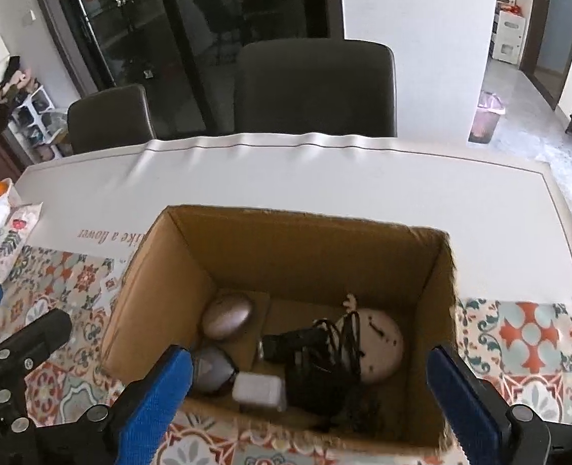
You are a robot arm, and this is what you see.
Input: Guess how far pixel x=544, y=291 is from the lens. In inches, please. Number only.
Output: 11.4
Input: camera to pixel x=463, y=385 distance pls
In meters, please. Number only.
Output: 0.074
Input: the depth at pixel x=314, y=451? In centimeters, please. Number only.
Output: 24.4
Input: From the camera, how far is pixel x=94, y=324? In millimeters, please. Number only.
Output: 372
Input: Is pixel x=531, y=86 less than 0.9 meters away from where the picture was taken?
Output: No
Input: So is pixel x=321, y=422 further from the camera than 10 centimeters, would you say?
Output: Yes
